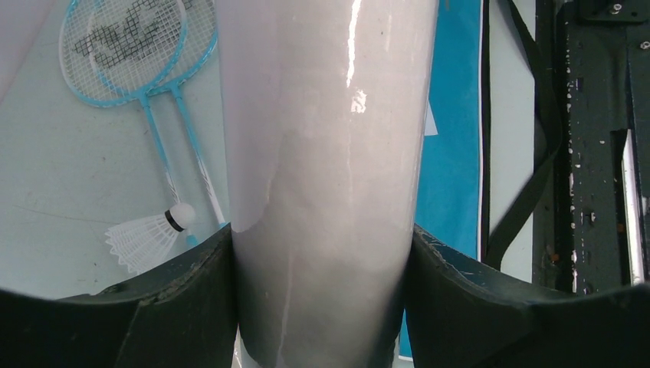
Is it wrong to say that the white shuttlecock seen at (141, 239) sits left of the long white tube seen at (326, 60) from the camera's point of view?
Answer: No
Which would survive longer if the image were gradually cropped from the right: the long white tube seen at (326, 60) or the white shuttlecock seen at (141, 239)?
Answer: The white shuttlecock
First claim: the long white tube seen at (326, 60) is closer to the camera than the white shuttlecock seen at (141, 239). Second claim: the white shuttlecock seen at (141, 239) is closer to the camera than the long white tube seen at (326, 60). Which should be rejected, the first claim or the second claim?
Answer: The second claim
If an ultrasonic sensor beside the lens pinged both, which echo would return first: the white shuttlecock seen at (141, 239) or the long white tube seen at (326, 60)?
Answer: The long white tube
